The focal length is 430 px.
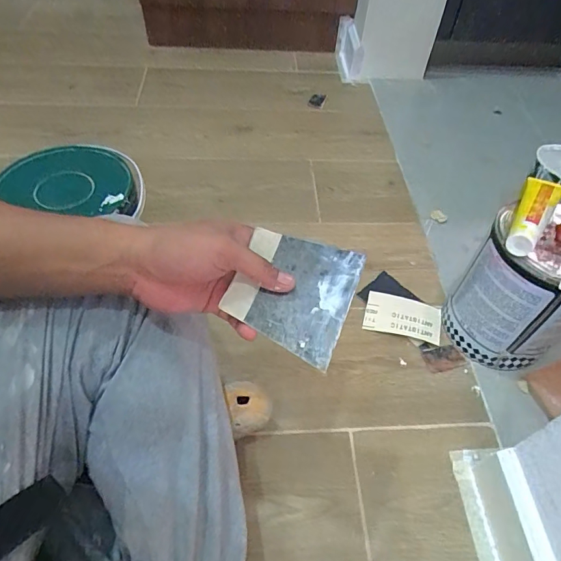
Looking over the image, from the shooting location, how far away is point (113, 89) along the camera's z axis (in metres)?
1.264

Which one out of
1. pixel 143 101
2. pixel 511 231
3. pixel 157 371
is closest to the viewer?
pixel 157 371

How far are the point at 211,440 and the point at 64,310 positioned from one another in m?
0.184

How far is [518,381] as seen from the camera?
0.643 m

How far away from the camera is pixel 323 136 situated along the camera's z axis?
1.072 meters

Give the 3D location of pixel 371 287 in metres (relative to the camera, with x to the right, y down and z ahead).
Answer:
(0.157, 0.012, 0.745)

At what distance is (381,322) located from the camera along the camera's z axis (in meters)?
0.700

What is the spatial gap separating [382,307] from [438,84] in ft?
2.672

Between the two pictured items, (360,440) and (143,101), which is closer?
(360,440)

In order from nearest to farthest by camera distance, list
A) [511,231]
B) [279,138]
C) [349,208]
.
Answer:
[511,231] < [349,208] < [279,138]

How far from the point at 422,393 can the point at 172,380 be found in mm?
390

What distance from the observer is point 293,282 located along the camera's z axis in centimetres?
36.1

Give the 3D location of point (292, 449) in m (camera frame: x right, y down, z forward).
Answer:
(0.016, 0.226, 0.575)

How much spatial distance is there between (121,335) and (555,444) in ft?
1.420

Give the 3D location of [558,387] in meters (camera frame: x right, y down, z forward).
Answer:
(0.415, 0.160, 0.636)

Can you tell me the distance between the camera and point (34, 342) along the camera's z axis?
0.369m

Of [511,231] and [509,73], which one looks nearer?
[511,231]

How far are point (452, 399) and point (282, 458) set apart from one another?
0.260 meters

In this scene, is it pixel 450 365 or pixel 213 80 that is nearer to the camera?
pixel 450 365

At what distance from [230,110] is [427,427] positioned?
91.5cm

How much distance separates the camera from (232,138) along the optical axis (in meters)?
1.067

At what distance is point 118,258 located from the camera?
0.340 metres

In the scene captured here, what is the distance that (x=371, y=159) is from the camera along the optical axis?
3.267 ft
